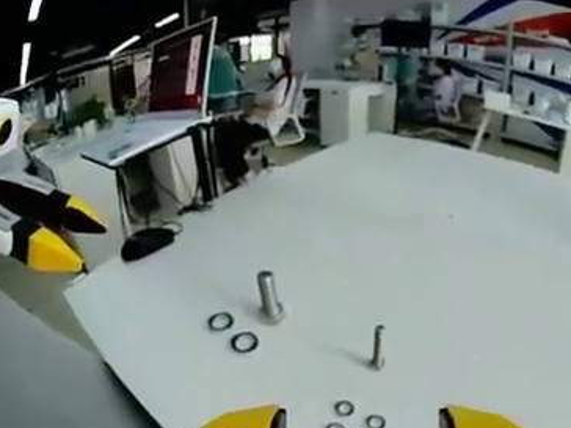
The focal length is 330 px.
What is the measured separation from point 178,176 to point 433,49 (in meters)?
4.43

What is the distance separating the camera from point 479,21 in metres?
3.94

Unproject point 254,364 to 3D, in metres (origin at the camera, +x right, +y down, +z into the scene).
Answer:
(-0.037, 0.160, 0.331)

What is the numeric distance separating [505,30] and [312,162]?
4.95 m

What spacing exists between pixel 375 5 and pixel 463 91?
7.149 ft

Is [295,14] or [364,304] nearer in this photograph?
[364,304]

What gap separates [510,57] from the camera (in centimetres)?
370.1

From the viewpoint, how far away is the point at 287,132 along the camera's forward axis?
271.6 centimetres

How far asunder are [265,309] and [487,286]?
1.003ft

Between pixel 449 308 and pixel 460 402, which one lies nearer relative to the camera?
pixel 460 402

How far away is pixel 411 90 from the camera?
3.94 metres

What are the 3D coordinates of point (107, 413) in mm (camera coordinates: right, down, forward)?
(-213, 206, 283)

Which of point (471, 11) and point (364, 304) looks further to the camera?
point (471, 11)

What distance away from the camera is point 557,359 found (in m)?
0.26

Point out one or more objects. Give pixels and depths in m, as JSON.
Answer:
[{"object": "metal cylinder", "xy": [270, 295], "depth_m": 0.374}, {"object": "short threaded stud", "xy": [377, 345], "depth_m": 0.291}, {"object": "white table", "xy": [480, 234], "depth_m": 0.521}]

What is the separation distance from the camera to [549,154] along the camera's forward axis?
3.69 m

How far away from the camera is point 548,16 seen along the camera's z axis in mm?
3162

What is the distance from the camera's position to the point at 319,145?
3.87m
